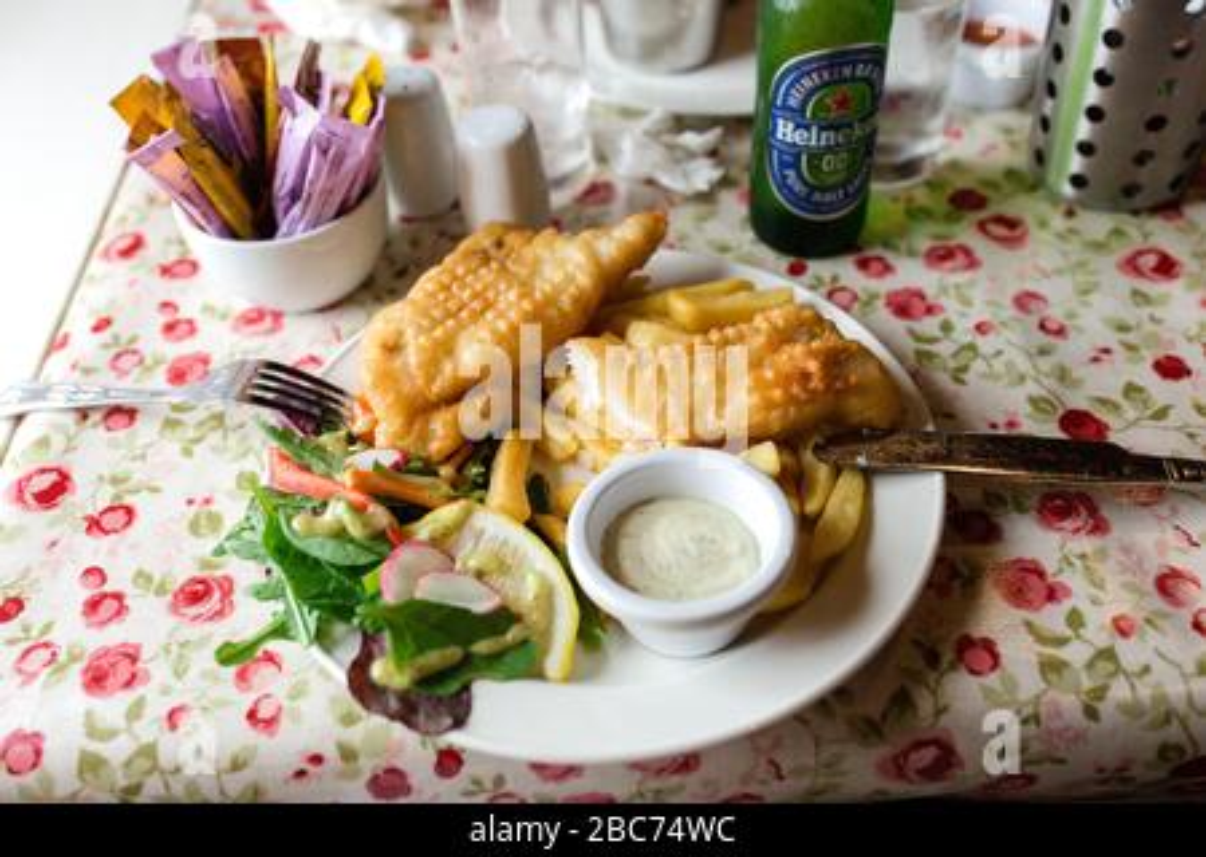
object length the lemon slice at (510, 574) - 0.069 m.
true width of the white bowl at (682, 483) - 0.082 m.
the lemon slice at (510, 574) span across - 0.025 m.
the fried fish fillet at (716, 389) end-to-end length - 0.126 m.
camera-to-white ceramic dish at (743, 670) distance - 0.654 m.
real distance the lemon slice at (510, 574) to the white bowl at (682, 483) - 0.073 m.
